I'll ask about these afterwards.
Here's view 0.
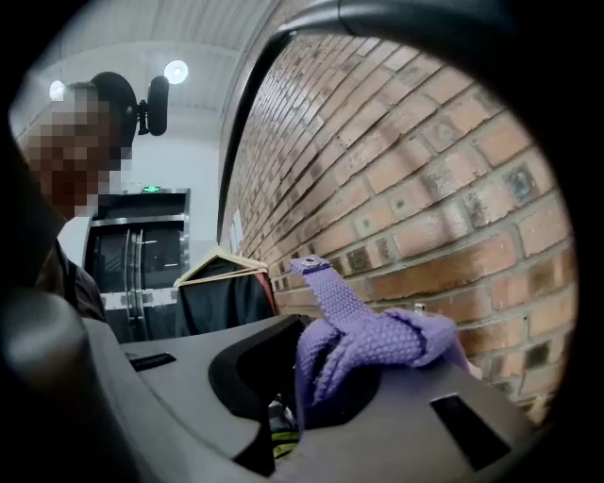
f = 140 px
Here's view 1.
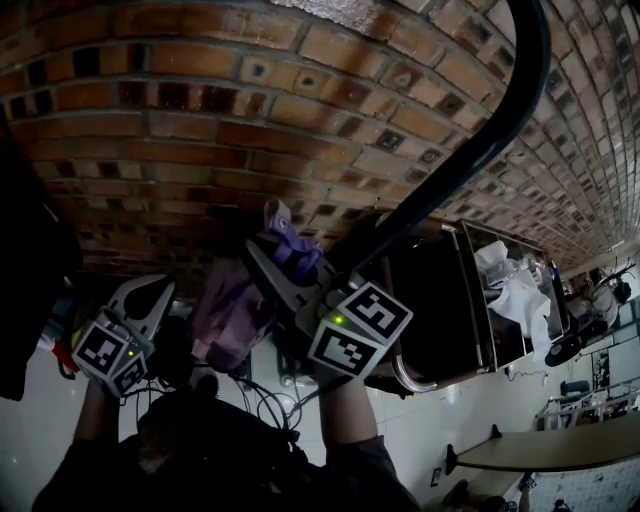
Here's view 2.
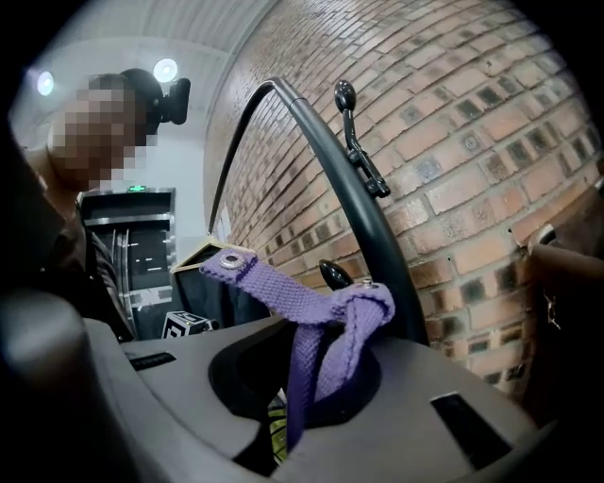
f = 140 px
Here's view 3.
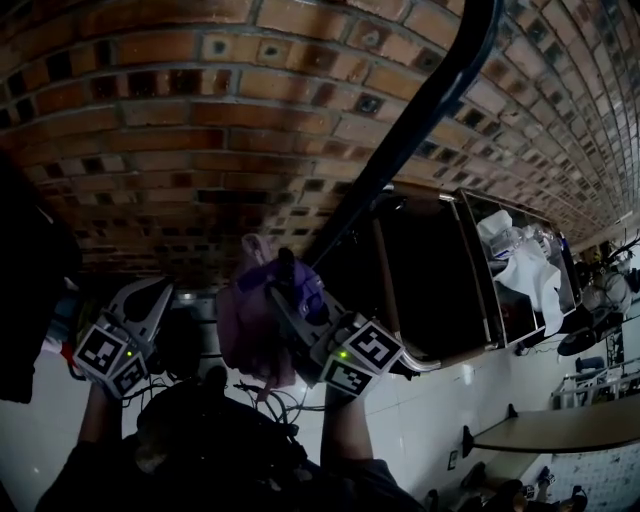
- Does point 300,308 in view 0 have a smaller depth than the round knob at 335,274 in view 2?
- no
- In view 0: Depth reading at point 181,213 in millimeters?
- approx. 2155 mm
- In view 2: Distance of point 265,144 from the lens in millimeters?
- approx. 628 mm
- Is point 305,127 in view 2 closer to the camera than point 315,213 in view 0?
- yes
